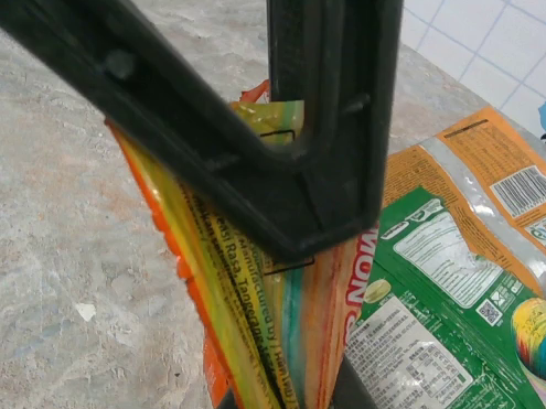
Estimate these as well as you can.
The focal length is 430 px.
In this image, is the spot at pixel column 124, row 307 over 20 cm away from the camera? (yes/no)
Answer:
yes
